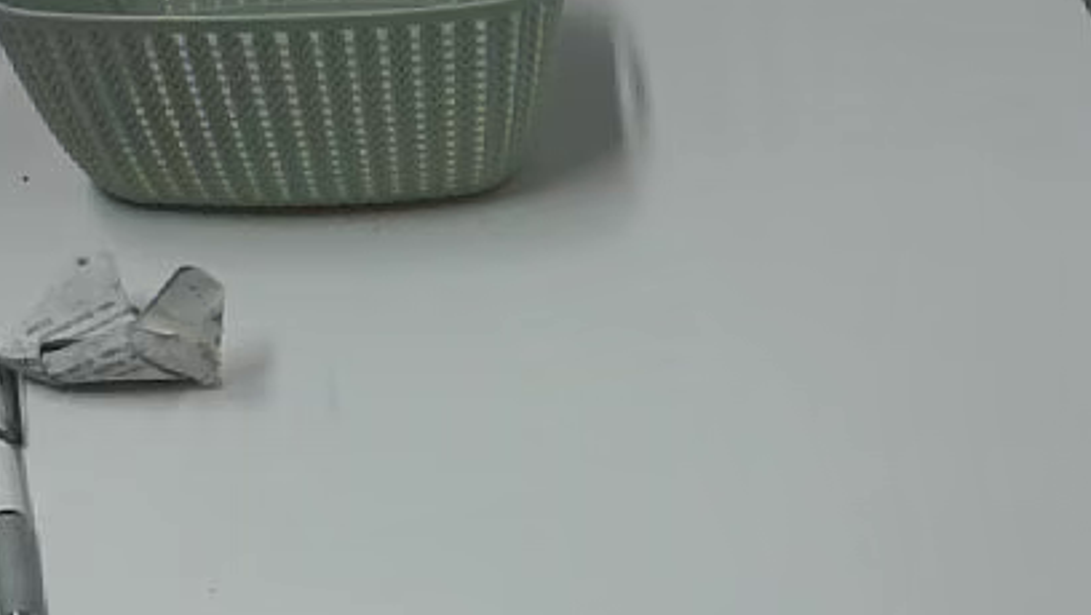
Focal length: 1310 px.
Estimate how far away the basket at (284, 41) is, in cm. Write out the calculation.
Physical size ≈ 18.4 cm
Opposite edges: (6, 52), (546, 52)
Size in the image = 546 − 6 = 540 px
Distance from the camera = focal length × physical size ÷ size in the image = 1310 × 18.4 ÷ 540 = 44.6 cm
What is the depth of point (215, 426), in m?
0.436
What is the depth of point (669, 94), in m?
0.544
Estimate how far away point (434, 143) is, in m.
0.474
